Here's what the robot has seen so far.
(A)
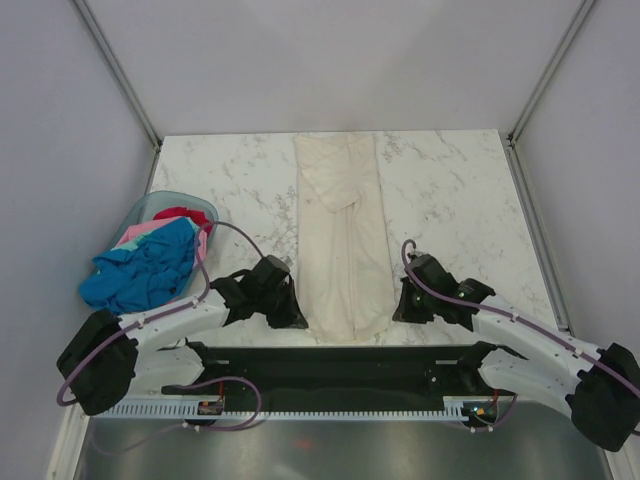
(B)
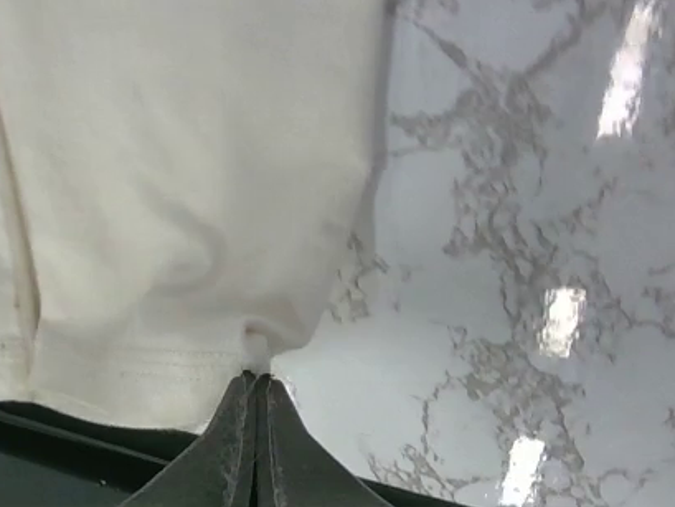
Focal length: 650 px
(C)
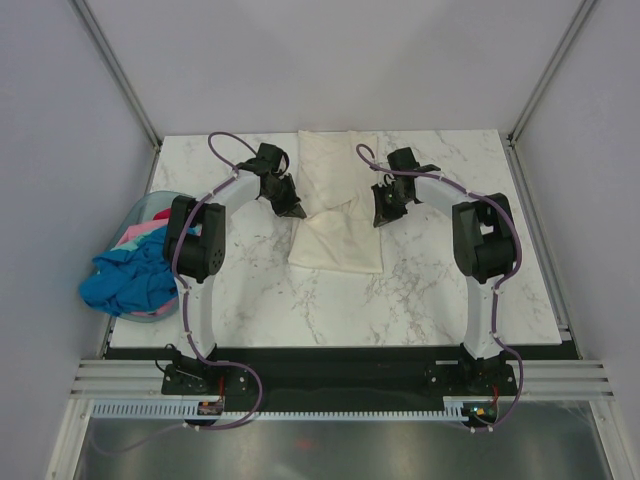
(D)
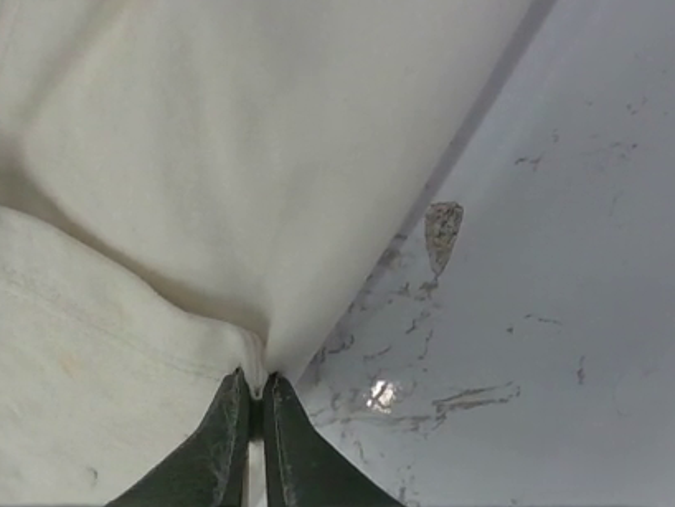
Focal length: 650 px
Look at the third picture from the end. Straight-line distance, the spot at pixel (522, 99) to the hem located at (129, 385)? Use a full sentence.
The distance separating the spot at pixel (522, 99) and the hem located at (129, 385) is roughly 14.2 centimeters.
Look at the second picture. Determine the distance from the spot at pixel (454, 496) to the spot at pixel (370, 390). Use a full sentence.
The vector from the spot at pixel (454, 496) to the spot at pixel (370, 390) has a length of 4.3 centimeters.
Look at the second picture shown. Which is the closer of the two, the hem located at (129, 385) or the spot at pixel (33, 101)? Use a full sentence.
Of the hem located at (129, 385) and the spot at pixel (33, 101), the one in front from the camera's view is the spot at pixel (33, 101).
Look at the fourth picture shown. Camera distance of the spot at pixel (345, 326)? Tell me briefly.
The spot at pixel (345, 326) sits 14.5 centimeters from the camera.
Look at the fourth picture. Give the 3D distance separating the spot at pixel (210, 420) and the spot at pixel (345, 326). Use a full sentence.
Taking depth into account, the spot at pixel (210, 420) and the spot at pixel (345, 326) are 4.4 centimeters apart.
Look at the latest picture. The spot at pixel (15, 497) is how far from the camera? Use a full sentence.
The spot at pixel (15, 497) is at a depth of 17.1 centimeters.
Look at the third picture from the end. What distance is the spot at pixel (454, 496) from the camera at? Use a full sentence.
From the lens, the spot at pixel (454, 496) is about 19.5 centimeters away.
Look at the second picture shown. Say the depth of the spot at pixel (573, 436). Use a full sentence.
Along the camera's viewing axis, the spot at pixel (573, 436) is 17.6 centimeters out.
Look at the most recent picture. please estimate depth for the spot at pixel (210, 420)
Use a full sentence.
From the look of it, the spot at pixel (210, 420) is 11.1 centimeters from the camera.
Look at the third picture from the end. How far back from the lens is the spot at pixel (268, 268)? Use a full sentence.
From where the picture was taken, the spot at pixel (268, 268) is about 17.4 centimeters away.
